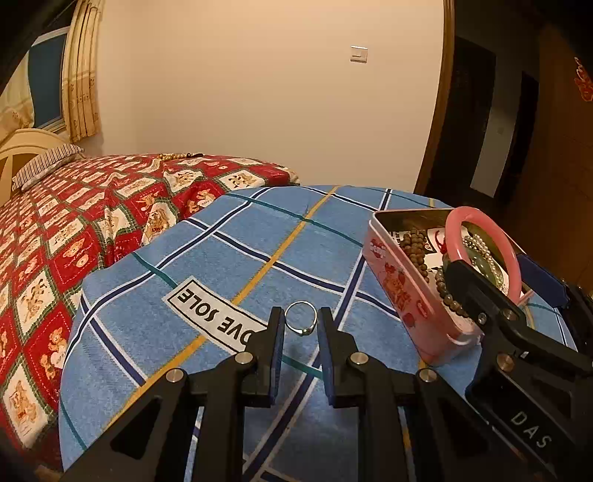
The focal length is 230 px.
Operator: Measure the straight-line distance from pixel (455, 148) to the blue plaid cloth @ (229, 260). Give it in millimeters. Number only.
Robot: 3035
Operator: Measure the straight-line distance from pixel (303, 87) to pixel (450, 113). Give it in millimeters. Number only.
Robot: 2079
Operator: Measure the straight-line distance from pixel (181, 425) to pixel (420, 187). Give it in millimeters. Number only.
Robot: 1428
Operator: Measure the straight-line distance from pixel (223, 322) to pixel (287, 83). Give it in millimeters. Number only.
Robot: 1357
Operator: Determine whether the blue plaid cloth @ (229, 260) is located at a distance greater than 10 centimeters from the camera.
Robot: Yes
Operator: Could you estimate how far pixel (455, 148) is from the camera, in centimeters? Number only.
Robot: 208.3
